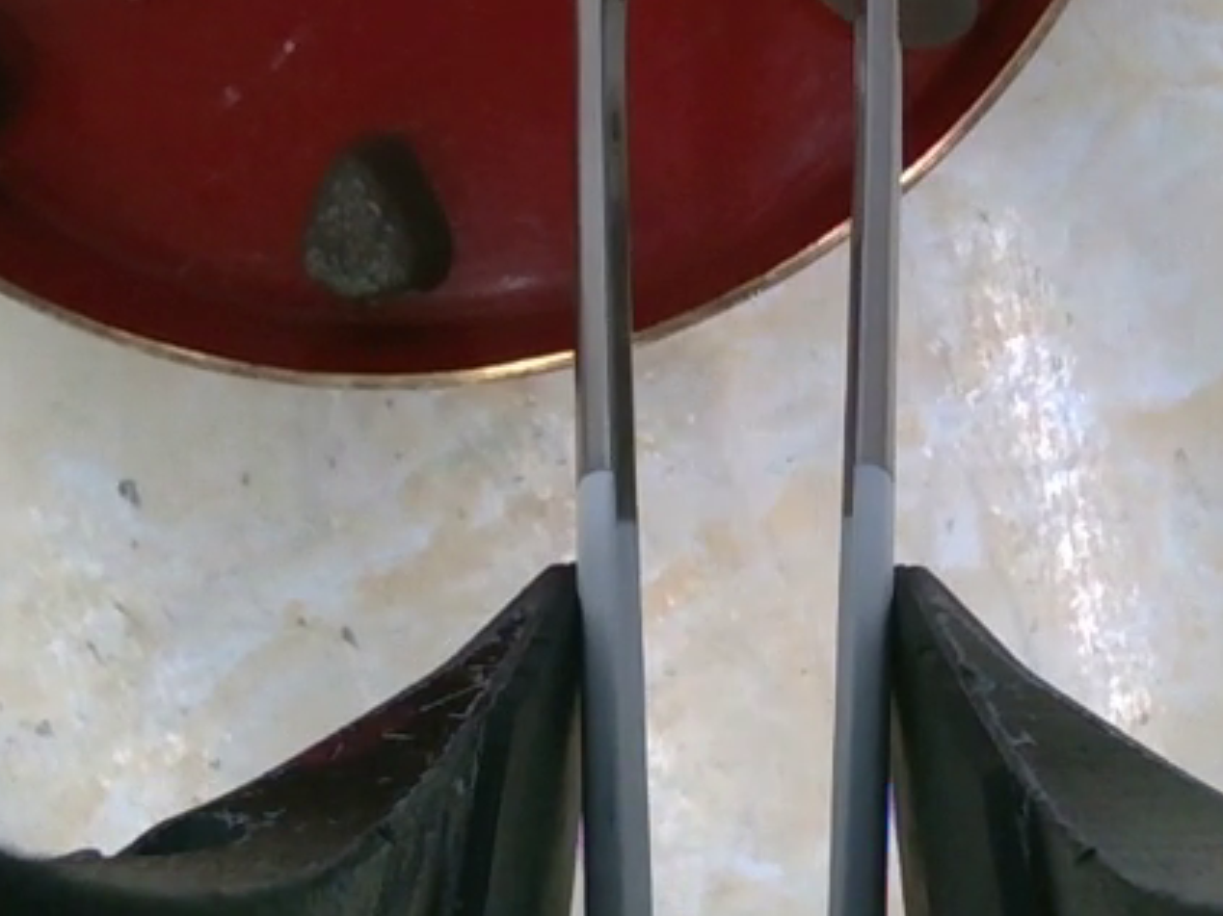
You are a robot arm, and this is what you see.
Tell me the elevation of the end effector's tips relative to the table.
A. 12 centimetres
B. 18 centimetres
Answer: A. 12 centimetres
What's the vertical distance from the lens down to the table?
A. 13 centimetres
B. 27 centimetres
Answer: B. 27 centimetres
